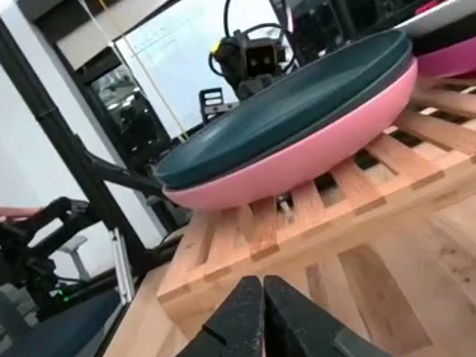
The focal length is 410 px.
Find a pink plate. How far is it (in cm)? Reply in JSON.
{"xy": [262, 181], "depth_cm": 23.8}
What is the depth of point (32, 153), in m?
2.940
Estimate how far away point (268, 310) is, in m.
0.087
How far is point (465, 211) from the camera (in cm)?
44.9
